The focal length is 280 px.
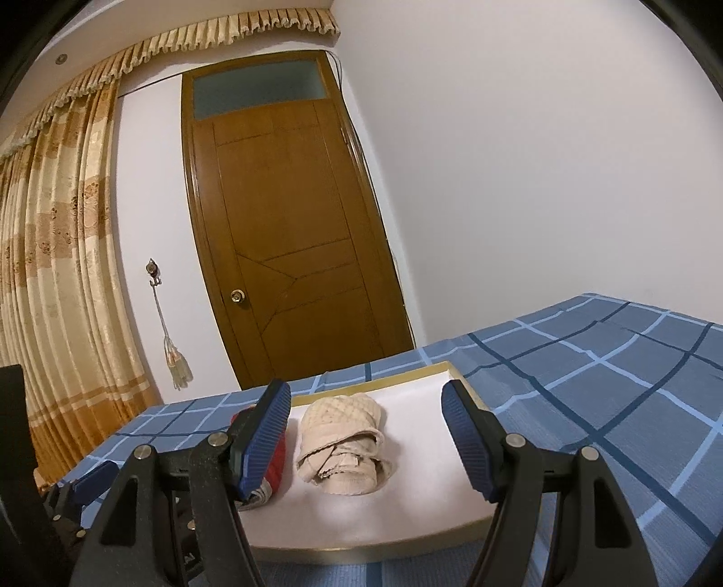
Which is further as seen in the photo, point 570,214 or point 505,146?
point 505,146

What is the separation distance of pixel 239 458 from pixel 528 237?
0.816m

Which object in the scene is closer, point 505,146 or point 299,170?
point 505,146

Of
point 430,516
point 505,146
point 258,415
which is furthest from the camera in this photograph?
point 505,146

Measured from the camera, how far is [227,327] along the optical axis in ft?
3.712

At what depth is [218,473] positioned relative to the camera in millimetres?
56

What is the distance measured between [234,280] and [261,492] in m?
1.094

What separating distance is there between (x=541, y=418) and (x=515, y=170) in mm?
676

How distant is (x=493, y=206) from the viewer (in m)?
0.751

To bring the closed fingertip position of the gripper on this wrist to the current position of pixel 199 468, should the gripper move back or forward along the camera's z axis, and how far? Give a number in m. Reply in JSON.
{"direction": "back", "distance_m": 0.073}

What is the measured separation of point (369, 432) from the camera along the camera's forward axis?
0.221 m

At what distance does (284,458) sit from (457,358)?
0.301 meters

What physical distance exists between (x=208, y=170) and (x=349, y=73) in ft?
3.121

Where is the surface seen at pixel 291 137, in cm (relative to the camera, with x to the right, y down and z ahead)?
(-36.6, -86.4, 115.1)

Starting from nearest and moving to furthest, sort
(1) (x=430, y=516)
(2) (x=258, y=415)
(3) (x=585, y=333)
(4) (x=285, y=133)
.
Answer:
(2) (x=258, y=415), (1) (x=430, y=516), (3) (x=585, y=333), (4) (x=285, y=133)

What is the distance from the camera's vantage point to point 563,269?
1.921 feet

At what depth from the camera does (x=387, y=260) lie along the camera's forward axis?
1369 mm

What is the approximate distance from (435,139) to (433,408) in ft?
3.088

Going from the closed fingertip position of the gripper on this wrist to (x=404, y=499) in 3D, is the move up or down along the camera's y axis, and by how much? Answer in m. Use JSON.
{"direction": "down", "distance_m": 0.116}

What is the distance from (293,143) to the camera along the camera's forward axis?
1159 mm

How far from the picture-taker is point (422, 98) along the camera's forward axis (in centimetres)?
80.7

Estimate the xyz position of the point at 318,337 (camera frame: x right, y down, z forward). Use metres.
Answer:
(-0.215, 0.121, 1.278)

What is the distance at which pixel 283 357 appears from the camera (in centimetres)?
122.7

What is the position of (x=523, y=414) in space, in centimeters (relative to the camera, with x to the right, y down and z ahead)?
(16.4, 10.6, 24.0)

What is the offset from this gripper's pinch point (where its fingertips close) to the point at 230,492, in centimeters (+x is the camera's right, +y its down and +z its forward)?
(-3.6, 1.1, -7.4)

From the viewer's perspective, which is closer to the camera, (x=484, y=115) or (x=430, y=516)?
(x=430, y=516)

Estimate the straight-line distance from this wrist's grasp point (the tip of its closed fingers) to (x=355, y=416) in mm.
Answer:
132
